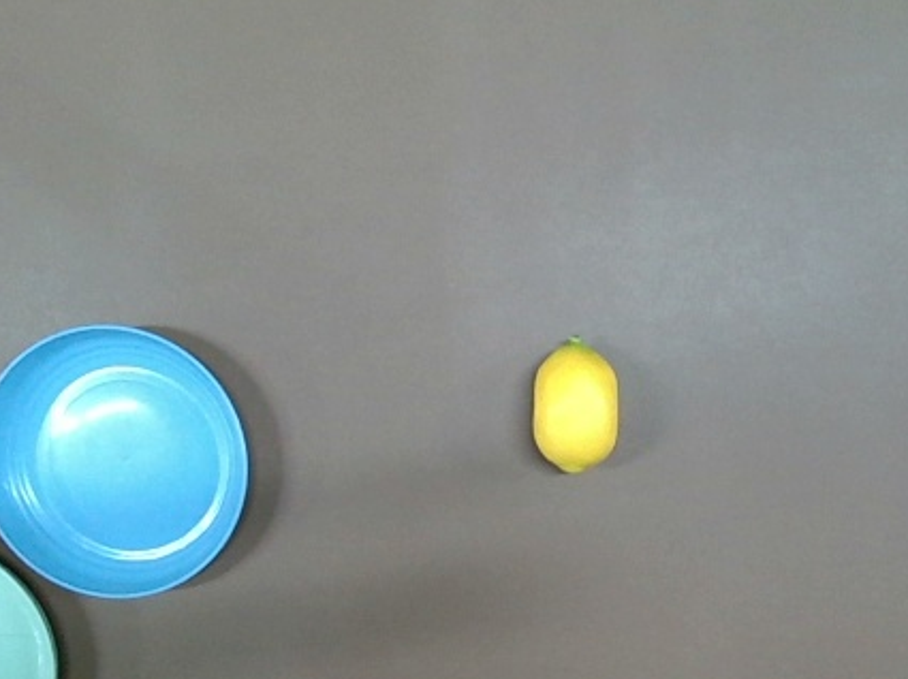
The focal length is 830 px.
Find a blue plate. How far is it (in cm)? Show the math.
Pixel: (112, 449)
Endpoints: (12, 362), (210, 560)
Size in pixels = sqrt((210 - 12)^2 + (560 - 362)^2) = 280 px
Physical size ≈ 19.8 cm
Depth = focal length * physical size / size in pixels = 830 * 19.8 / 280 = 58.7 cm
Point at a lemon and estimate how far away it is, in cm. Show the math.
Pixel: (577, 383)
Endpoints: (576, 338), (576, 472)
Size in pixels = 472 - 338 = 134 px
Physical size ≈ 9.2 cm
Depth = focal length * physical size / size in pixels = 830 * 9.2 / 134 = 57.0 cm
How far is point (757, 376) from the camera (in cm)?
59.9
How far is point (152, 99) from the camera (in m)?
0.587
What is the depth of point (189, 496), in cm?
60.4
